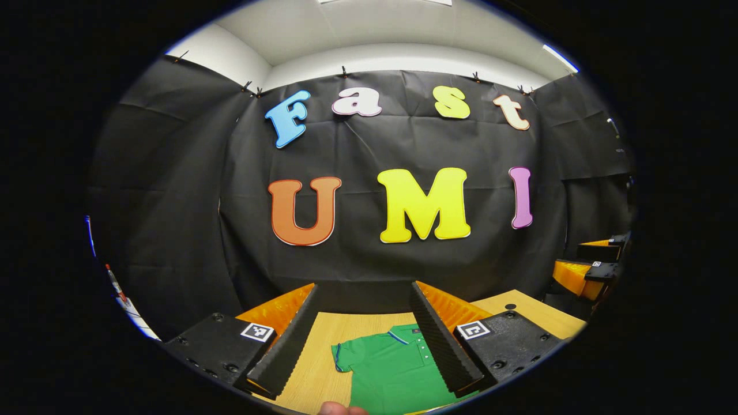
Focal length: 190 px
Question: Determine whether the surface at (211, 227) is located at a distance greater than 30 cm from the camera. True or false?
Answer: True.

Question: Is the surface at (297, 142) nearer the camera than the surface at (502, 197) is? True or false?
Answer: False.

Question: How far would I have to move to get from the surface at (502, 197) to the surface at (396, 247) in a straight line, in centimetres?
Answer: 47.0

Question: At what distance from the camera does the surface at (382, 155) appear, in centimetres?
Answer: 66.5

